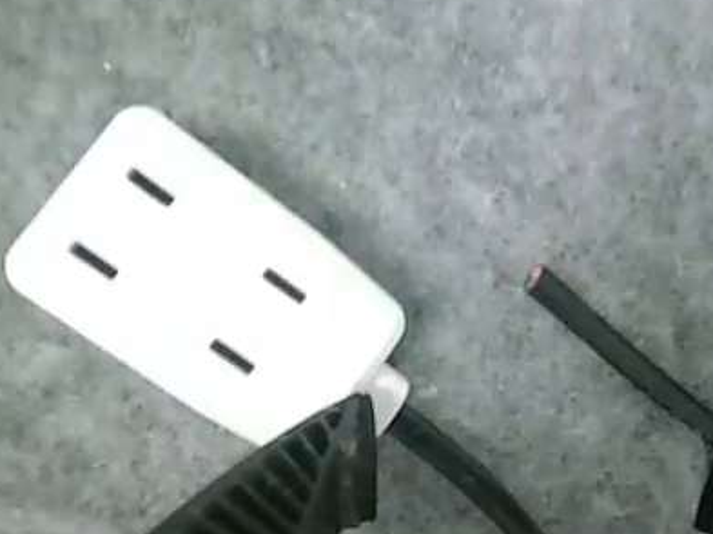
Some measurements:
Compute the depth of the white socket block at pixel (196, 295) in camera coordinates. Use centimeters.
11.3 centimeters

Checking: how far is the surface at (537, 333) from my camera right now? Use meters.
0.139 meters

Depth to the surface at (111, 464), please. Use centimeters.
13.1 centimeters

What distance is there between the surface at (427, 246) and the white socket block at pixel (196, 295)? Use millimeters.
41 millimeters

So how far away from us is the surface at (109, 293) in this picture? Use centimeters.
11.1 centimeters

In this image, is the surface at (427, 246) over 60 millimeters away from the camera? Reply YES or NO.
YES

